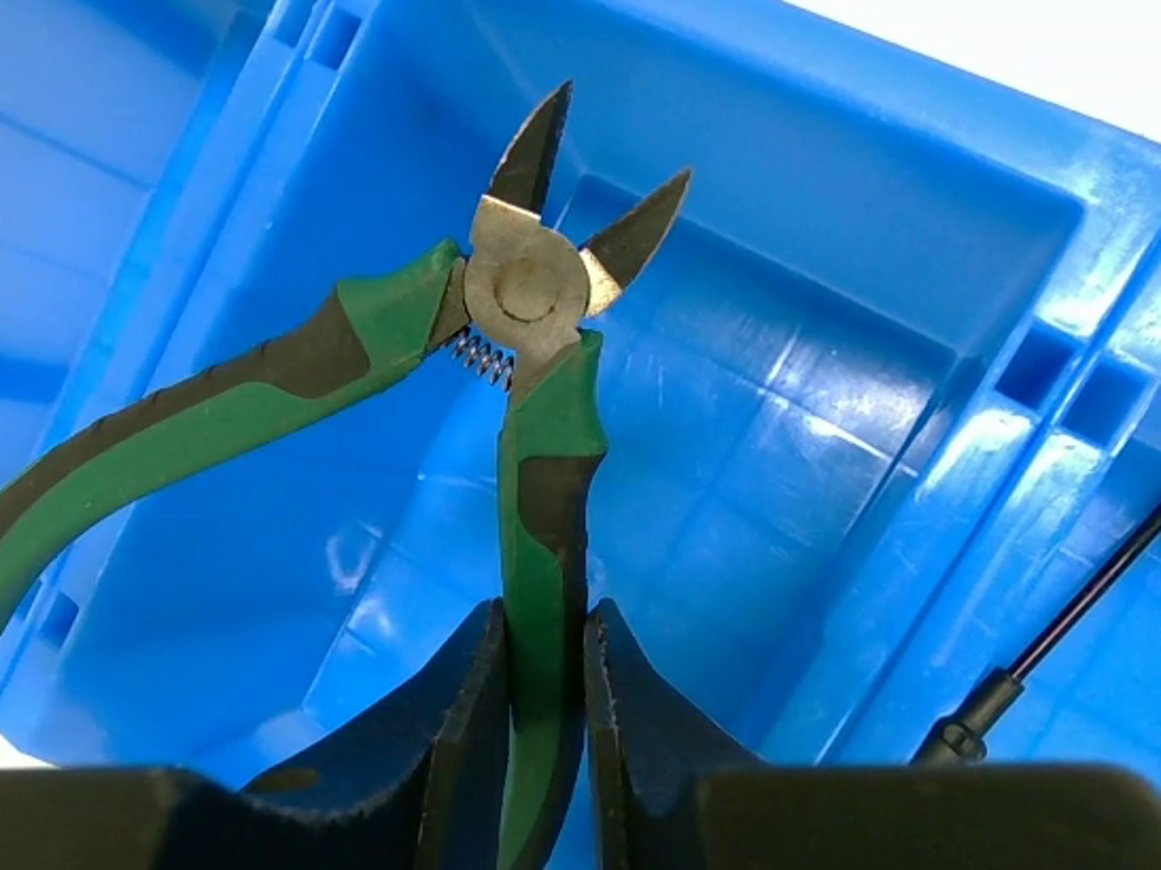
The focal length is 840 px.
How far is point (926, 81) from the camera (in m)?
0.131
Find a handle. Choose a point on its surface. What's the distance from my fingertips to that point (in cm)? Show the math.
Where the fingertips would meet: pixel (549, 615), depth ≈ 14.9 cm
Handle: pixel (555, 446), depth ≈ 12.3 cm
Forward = object depth − fingertip depth = 12.3 − 14.9 = -2.6 cm
Right of the fingertips ≈ 0.2 cm
Down from the fingertips ≈ -2.8 cm
Total distance = √(forward² + right² + down²) = √((-2.6)² + 0.2² + (-2.8)²) = 3.8 cm
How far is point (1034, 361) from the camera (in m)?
0.127
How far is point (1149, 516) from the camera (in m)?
0.214
